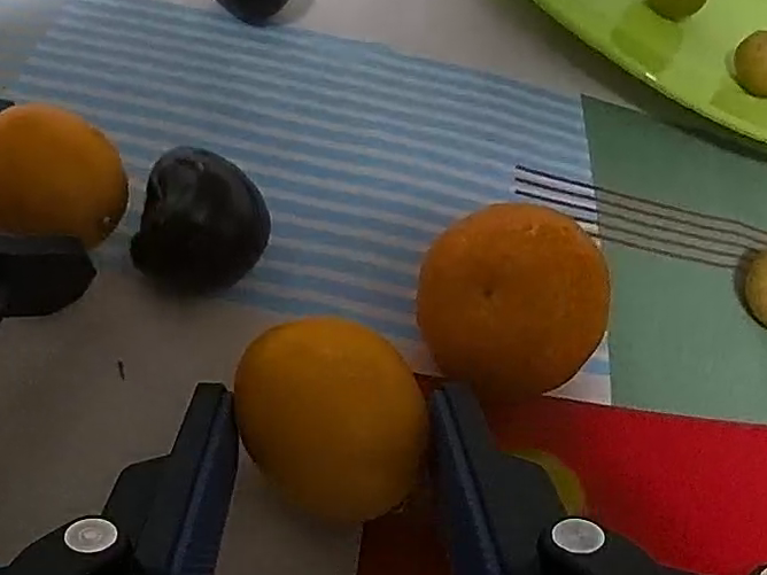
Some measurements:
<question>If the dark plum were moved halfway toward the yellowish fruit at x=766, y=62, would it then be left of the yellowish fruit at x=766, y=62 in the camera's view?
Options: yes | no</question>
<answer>yes</answer>
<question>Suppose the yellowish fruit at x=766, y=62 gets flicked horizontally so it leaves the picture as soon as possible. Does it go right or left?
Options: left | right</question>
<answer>right</answer>
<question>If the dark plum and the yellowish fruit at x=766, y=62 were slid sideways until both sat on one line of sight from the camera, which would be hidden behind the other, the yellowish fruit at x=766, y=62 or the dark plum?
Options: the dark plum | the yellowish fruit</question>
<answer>the yellowish fruit</answer>
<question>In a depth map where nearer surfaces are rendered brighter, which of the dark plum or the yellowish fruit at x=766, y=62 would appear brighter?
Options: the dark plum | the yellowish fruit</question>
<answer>the dark plum</answer>
